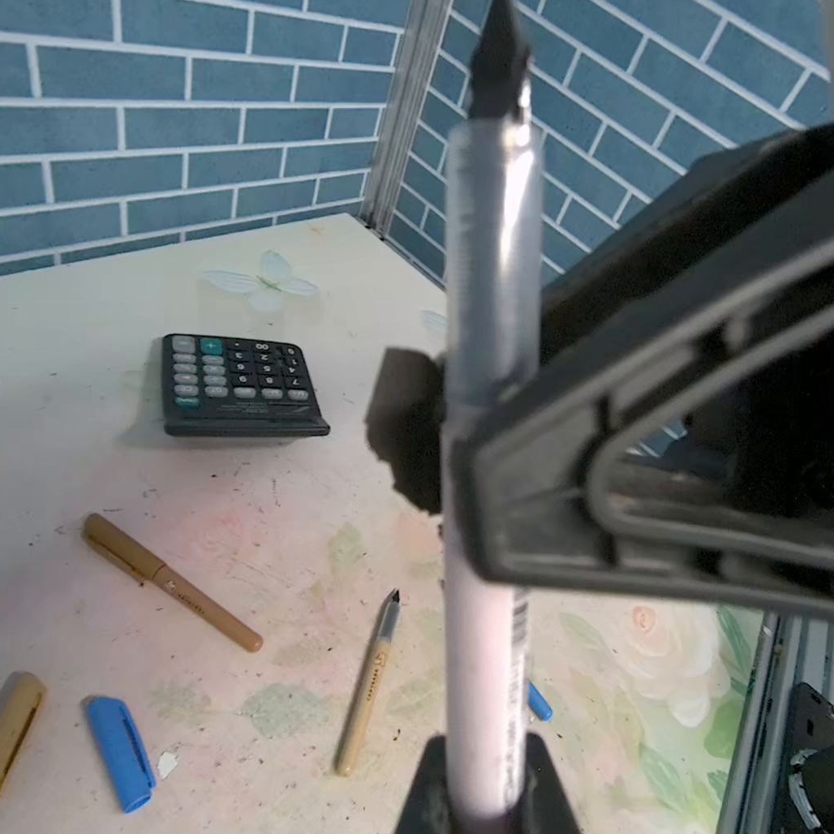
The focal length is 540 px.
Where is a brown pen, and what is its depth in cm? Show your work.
Position in the image: (109, 541)
Edges: (85, 522), (257, 650)
Span in the image = √((257 − 85)² + (650 − 522)²) = 214 px
True span ≈ 13.8 cm
Depth = focal length × true span / span in the image = 540 × 13.8 / 214 = 34.8 cm
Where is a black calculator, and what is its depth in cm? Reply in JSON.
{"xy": [238, 389], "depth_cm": 45.7}
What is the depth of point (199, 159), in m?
0.558
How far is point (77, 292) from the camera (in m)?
0.488
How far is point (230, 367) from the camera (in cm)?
47.5
